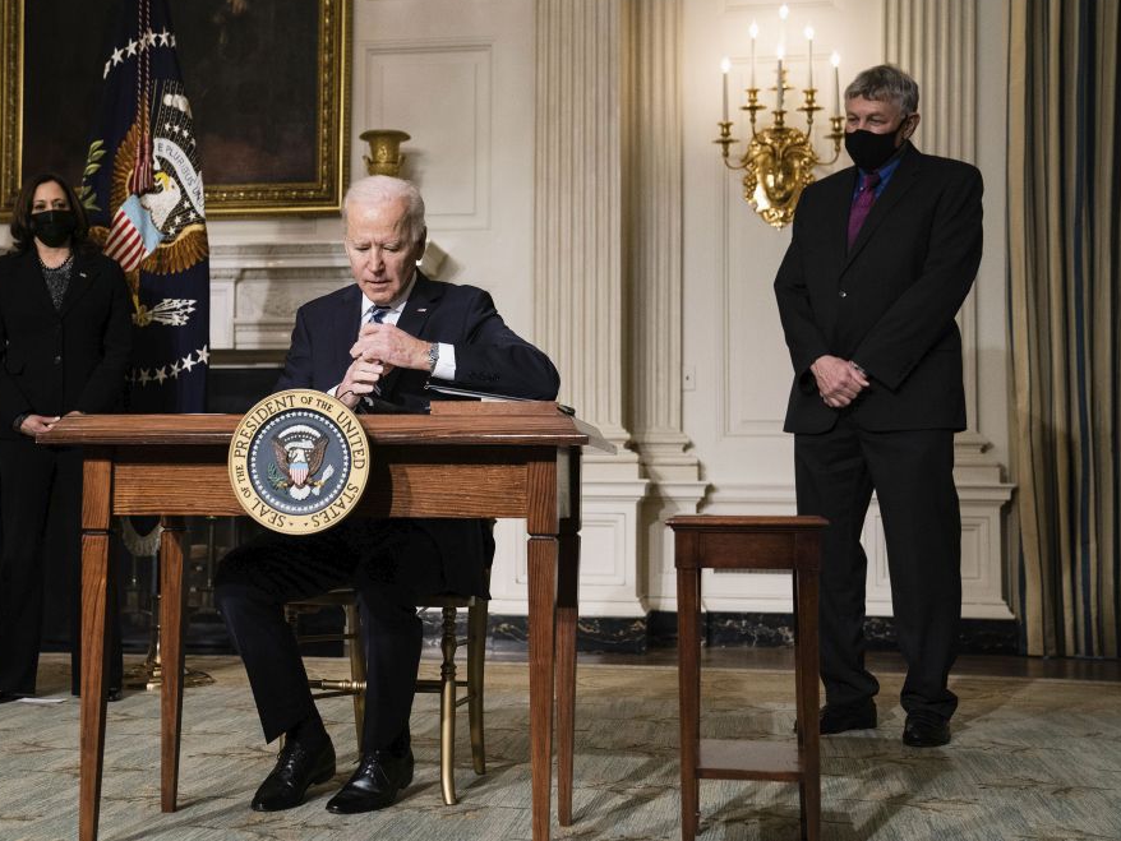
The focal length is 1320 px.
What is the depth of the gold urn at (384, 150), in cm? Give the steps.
Endpoints: (359, 138), (410, 138)
True span: about 22.1 cm
Span in pixels = 410 - 359 = 51 px
Depth = focal length * true span / span in pixels = 1320 * 22.1 / 51 = 572.0 cm
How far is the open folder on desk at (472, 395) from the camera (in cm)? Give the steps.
Endpoints: (427, 388), (571, 406)
True span: about 27.9 cm
Span in pixels = sqrt((571 - 427)^2 + (406 - 388)^2) = 145 px
Depth = focal length * true span / span in pixels = 1320 * 27.9 / 145 = 254.0 cm
